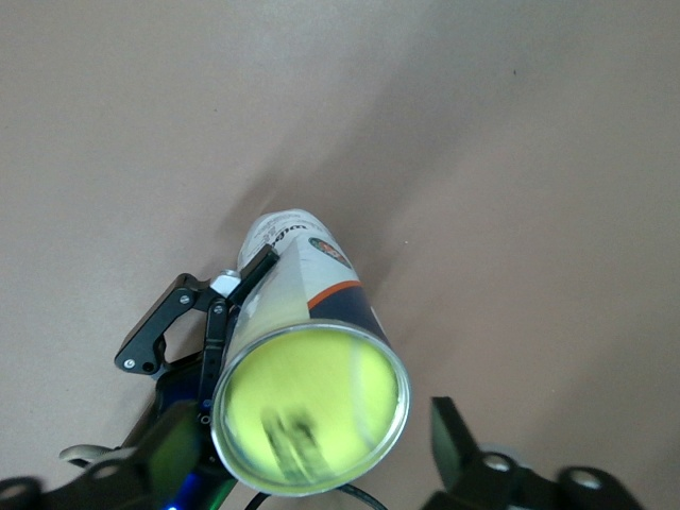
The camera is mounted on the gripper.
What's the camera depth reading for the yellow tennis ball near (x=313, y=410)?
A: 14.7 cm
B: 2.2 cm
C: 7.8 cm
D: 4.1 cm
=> A
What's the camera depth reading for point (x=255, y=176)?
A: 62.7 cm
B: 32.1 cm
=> B
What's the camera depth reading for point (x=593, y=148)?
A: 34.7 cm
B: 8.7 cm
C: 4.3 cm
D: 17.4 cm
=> A
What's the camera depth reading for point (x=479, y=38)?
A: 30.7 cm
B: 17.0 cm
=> A
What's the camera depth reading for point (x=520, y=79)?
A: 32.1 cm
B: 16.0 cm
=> A
